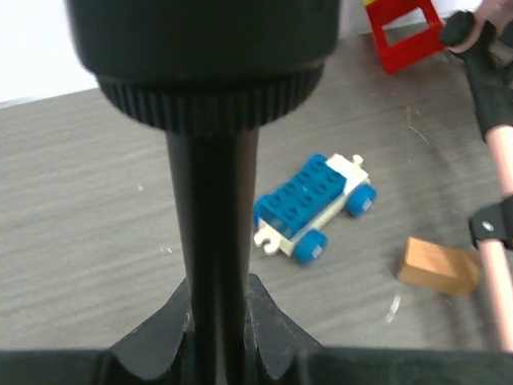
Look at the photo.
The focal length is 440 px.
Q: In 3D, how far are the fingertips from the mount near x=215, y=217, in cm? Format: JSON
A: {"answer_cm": 8.5}
